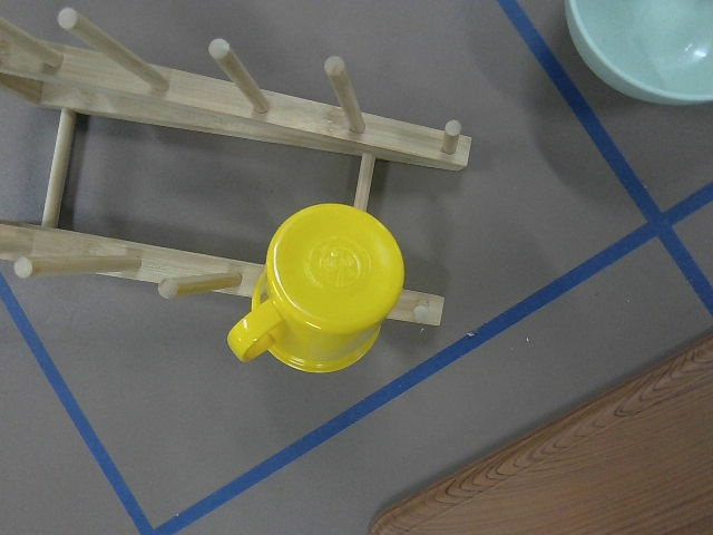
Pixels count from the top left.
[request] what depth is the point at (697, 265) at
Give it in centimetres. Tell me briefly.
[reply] From the lens, the point at (697, 265) is about 32.4cm away.
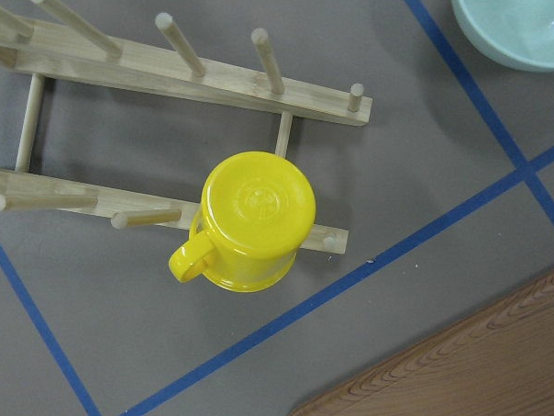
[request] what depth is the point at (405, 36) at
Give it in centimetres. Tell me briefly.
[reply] From the lens, the point at (405, 36) is about 33.4cm away.
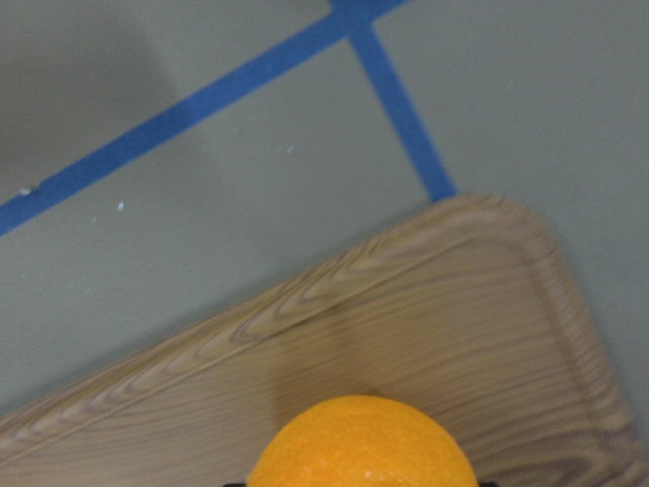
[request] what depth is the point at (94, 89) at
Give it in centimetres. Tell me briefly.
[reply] From the lens, the point at (94, 89) is about 17.6cm away.
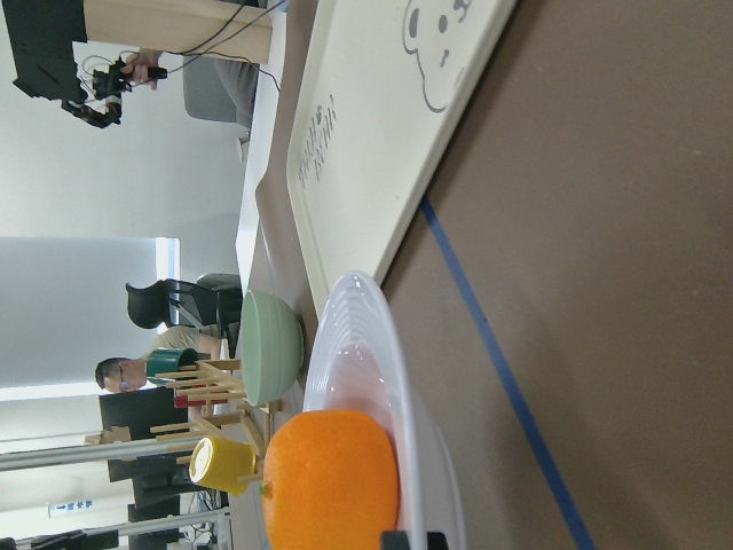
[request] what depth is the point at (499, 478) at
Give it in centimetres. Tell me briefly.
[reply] From the lens, the point at (499, 478) is about 26.1cm away.
